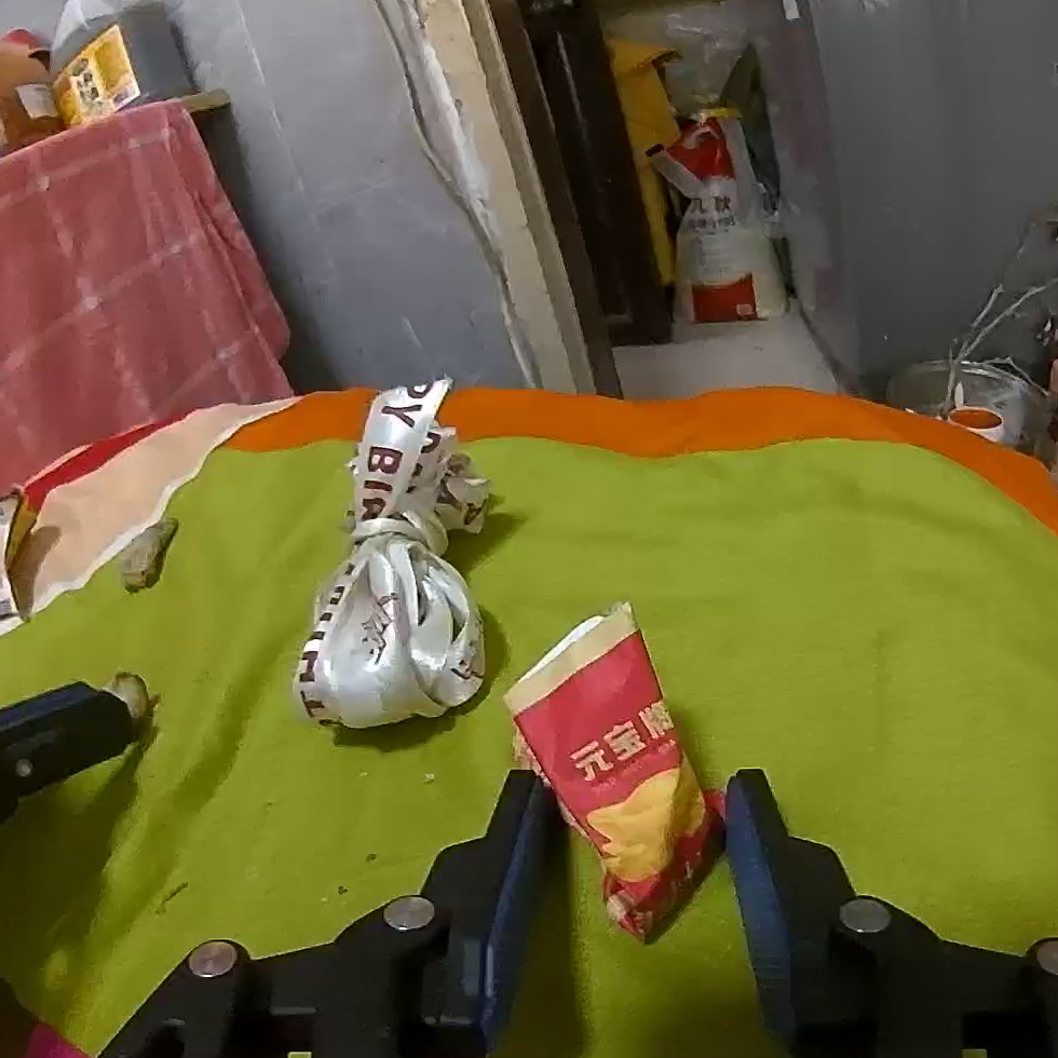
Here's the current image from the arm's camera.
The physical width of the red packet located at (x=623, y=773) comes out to 22 millimetres.
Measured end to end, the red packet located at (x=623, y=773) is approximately 49 millimetres.
